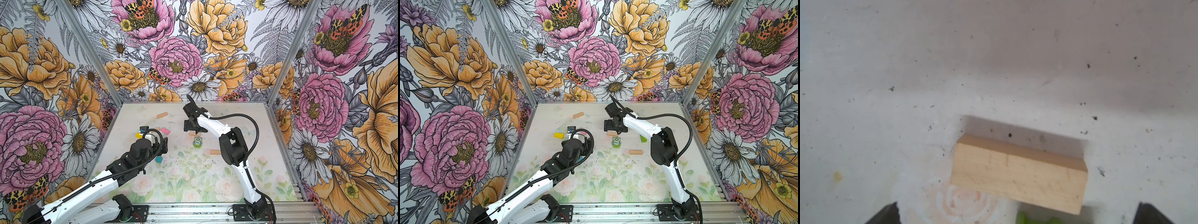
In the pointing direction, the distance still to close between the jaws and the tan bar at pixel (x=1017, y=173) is 4 cm.
